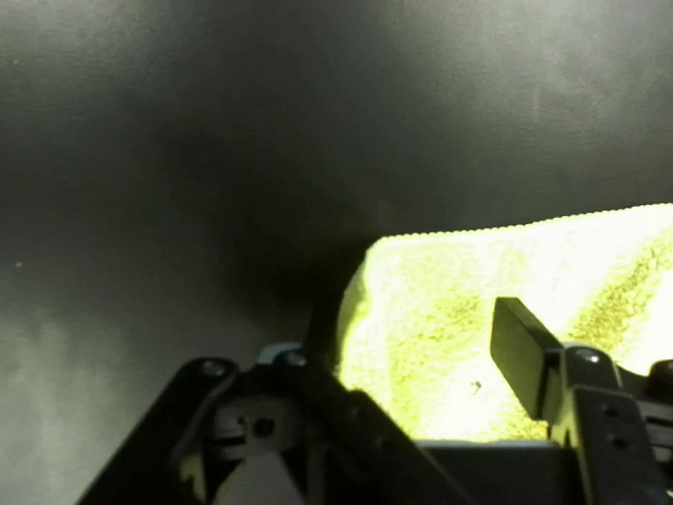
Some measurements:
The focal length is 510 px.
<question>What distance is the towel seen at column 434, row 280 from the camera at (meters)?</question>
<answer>0.170 m.</answer>
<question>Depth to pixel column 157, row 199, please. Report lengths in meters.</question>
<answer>0.143 m.</answer>
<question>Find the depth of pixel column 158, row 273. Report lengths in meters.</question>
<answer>0.150 m.</answer>
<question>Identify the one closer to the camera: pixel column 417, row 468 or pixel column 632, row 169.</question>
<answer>Pixel column 417, row 468.</answer>
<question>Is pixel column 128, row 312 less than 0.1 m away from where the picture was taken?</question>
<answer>Nope.</answer>
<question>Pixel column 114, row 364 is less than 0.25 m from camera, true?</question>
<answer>Yep.</answer>
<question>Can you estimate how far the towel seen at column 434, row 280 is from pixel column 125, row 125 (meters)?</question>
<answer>0.104 m.</answer>
